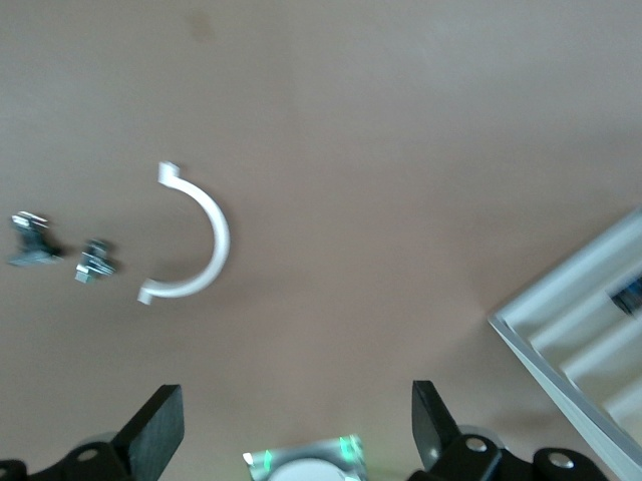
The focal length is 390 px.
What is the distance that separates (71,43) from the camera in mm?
450

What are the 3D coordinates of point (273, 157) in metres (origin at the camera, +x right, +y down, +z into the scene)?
(-0.066, -0.113, 0.505)

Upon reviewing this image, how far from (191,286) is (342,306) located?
0.713 ft

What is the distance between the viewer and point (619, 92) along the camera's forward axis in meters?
0.51

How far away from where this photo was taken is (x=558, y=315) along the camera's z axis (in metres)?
0.56

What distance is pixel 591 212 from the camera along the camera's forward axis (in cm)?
55.4

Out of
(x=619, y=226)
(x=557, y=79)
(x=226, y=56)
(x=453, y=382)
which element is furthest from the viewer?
(x=453, y=382)

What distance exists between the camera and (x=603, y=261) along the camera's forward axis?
1.805 ft

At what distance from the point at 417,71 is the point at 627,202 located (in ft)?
1.18

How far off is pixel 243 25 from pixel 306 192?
21.3cm

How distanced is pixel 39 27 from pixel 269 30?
10.30 inches

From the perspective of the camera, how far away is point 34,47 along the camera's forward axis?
0.45 metres

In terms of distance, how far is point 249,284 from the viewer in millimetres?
556

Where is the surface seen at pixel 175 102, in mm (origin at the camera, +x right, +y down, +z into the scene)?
(-184, -176, 477)

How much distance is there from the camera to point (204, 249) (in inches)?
21.08

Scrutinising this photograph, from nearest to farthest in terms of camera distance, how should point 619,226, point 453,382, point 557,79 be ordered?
1. point 557,79
2. point 619,226
3. point 453,382

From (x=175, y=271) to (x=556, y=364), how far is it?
509mm

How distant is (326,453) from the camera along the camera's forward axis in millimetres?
658

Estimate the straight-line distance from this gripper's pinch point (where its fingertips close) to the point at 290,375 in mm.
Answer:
466

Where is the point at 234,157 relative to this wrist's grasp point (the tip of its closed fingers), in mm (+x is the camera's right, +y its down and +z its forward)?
(-106, -175, 337)

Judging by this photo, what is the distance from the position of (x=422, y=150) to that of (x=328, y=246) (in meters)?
0.18

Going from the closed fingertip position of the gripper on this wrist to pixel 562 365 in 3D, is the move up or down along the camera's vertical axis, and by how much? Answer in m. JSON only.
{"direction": "down", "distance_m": 0.083}

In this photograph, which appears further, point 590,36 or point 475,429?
point 475,429

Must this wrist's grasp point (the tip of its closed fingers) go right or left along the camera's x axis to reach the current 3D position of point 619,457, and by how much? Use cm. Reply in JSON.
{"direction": "right", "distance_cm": 29.4}

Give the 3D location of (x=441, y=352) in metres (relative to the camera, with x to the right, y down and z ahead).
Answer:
(0.185, 0.169, 0.611)

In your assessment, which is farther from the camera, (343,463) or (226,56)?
(343,463)

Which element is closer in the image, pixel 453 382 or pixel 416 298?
pixel 416 298
